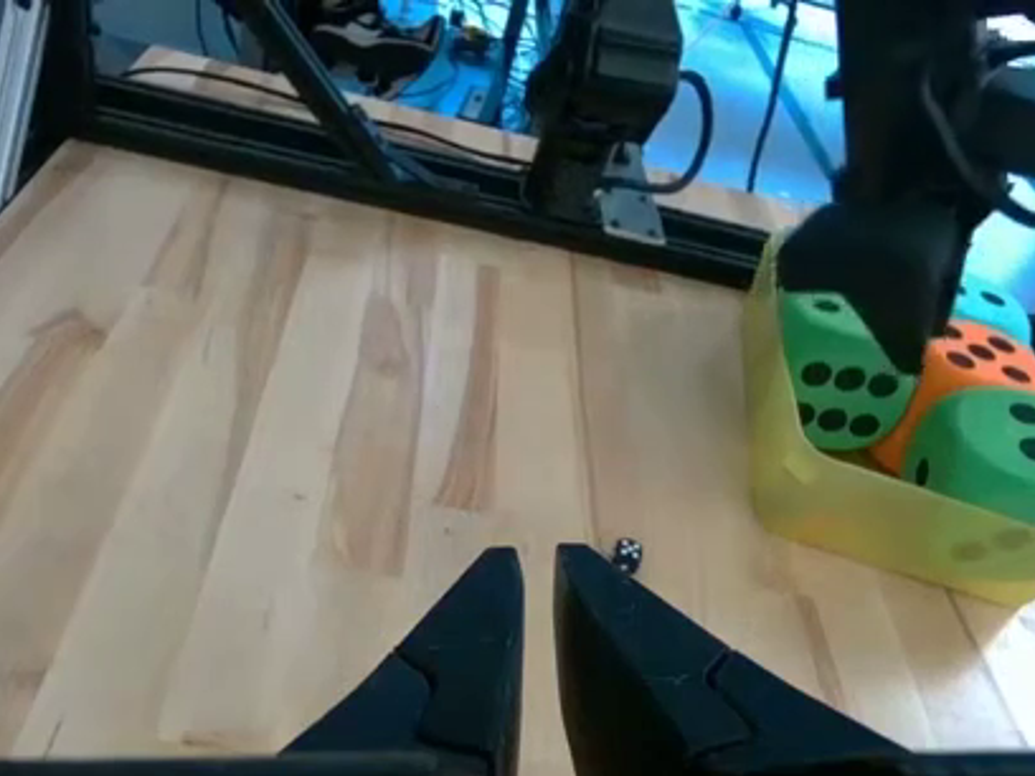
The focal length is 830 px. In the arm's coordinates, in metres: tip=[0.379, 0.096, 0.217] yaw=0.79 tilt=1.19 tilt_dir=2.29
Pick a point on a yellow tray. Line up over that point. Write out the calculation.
Yellow tray: pixel (861, 510)
Where the gripper would land: below the picture
Gap right in the picture ≈ 0.241 m
Gap up in the picture ≈ 0.244 m
Picture right, in the arm's axes = (cos(yaw), sin(yaw)) = (cos(0.79), sin(0.79)) = (0.704, 0.710)
Picture up, in the arm's axes = (-sin(yaw), cos(yaw)) = (-0.710, 0.704)
Move = gap right · picture right + gap up · picture up = 0.241 · (0.704, 0.710) + 0.244 · (-0.710, 0.704) = (-0.004, 0.343) m
Target = tip + move = (0.379, 0.096) + (-0.004, 0.343) = (0.375, 0.439) m
Distance to move = √((-0.004)² + 0.343²) = 0.343 m
Lined up already (within 0.02 m)? 0.343 ≥ 0.02, so no
